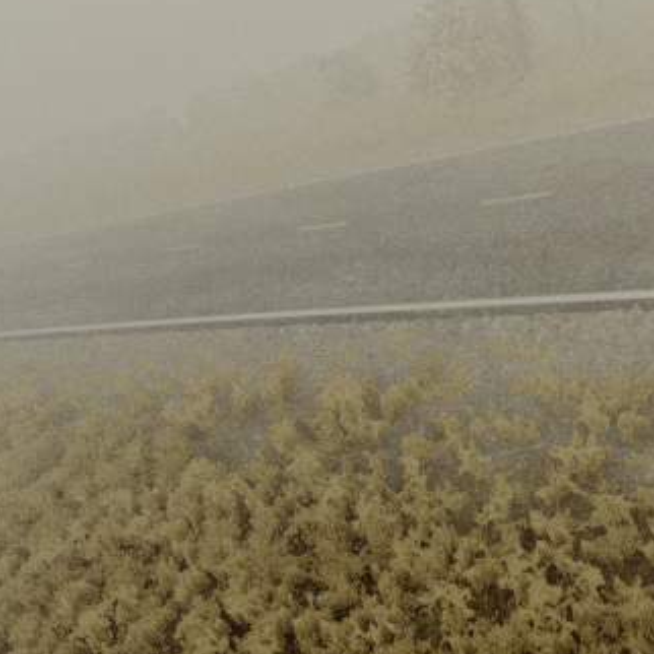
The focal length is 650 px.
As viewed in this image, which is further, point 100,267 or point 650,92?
point 100,267

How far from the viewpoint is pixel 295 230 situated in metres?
17.0

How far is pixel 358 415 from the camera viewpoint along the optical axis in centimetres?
1006

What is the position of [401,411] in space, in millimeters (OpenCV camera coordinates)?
(1107, 1181, 10148)

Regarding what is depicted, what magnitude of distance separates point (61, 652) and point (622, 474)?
719 centimetres

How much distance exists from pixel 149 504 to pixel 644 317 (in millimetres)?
8025

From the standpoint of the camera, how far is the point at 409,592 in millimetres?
7949

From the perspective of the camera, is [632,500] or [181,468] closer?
[632,500]

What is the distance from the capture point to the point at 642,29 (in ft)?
67.6

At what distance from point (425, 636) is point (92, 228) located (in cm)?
2207

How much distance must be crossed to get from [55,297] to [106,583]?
40.9ft

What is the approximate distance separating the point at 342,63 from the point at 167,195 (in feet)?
30.3

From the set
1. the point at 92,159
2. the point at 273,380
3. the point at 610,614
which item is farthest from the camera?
the point at 92,159

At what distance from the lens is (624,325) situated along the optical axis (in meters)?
9.80

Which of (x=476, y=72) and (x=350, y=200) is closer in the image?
(x=350, y=200)

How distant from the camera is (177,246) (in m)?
19.4

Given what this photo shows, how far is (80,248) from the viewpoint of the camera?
23.3m

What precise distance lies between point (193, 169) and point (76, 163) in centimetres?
1620

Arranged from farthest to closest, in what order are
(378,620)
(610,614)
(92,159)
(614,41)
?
1. (92,159)
2. (614,41)
3. (378,620)
4. (610,614)

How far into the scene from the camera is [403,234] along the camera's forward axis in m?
14.4

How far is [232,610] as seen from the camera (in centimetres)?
833

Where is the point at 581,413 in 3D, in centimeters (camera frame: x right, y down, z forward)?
(323, 102, 860)
